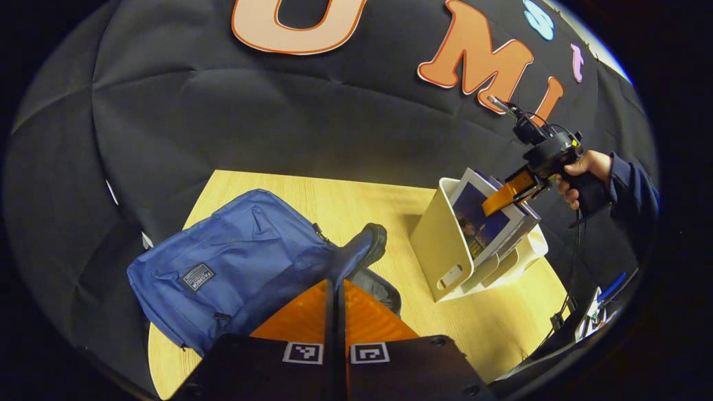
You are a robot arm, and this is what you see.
the surface at x=308, y=237 camera depth - 36.8 cm
distance the surface at x=159, y=277 to the surface at x=317, y=205 - 44.1 cm
the surface at x=159, y=277 depth (from camera) - 19.4 cm
the surface at x=173, y=132 z distance from camera - 40.3 cm
the surface at x=317, y=205 camera range - 59.0 cm
range to the surface at x=213, y=321 - 19.8 cm
camera depth of the surface at x=406, y=297 - 41.9 cm
